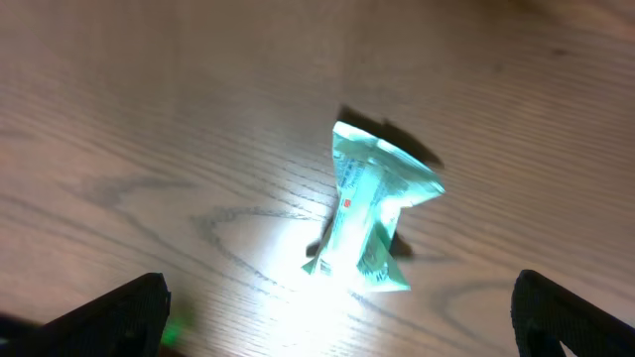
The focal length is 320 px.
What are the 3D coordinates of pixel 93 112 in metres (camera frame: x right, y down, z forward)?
(-0.180, -0.052, 0.254)

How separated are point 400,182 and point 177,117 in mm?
174

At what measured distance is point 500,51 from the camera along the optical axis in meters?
0.21

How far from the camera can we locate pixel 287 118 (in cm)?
23.8

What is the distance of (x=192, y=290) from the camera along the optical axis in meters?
0.29

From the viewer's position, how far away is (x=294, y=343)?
0.30 meters

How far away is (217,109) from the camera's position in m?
0.24

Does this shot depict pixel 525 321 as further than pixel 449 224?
No

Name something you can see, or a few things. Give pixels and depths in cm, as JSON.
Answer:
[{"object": "packet", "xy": [372, 214], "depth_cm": 20.4}]

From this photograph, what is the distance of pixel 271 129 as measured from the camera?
0.24 m

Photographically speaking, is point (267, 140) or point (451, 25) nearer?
point (451, 25)

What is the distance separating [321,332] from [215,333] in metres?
0.10

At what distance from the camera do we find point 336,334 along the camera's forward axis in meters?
0.29

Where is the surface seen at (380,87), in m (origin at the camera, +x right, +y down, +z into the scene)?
(0.042, -0.063, 0.225)

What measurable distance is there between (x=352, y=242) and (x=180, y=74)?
0.17 meters

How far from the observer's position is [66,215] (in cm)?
28.5

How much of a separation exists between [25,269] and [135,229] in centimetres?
13.3

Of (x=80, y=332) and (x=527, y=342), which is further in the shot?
(x=527, y=342)
